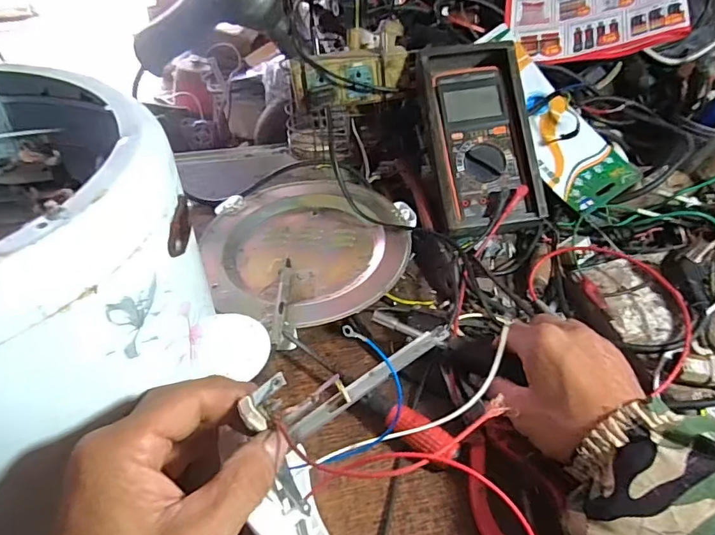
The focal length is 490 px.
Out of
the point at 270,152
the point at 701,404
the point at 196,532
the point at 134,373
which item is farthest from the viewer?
the point at 270,152

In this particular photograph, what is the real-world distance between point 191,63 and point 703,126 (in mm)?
2186

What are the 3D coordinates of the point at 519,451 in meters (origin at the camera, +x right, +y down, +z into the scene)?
(0.114, 0.128, 0.334)

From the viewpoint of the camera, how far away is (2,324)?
205mm

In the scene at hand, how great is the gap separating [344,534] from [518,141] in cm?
39.9

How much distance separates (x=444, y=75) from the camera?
53.3 cm

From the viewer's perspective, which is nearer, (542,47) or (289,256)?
(289,256)

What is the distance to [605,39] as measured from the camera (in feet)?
1.82

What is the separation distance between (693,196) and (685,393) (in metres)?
0.29

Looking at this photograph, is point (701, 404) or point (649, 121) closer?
point (701, 404)

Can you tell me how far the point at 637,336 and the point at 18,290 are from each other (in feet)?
1.39

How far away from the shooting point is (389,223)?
1.651ft

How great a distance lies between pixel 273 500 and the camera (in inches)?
10.31

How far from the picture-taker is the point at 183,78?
88.95 inches

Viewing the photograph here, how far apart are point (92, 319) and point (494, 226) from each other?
14.35 inches

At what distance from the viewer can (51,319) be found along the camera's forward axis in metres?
0.22

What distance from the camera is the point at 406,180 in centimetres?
54.8

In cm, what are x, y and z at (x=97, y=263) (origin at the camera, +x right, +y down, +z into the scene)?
(-11.7, -0.2, 23.1)

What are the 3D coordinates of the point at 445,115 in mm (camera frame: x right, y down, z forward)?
(96, -166, 519)

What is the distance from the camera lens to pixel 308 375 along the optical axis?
1.329ft

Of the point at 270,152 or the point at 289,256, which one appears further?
the point at 270,152

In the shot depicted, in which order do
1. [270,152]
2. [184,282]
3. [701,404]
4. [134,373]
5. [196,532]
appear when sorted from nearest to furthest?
[196,532] < [134,373] < [184,282] < [701,404] < [270,152]

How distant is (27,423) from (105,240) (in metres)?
0.09
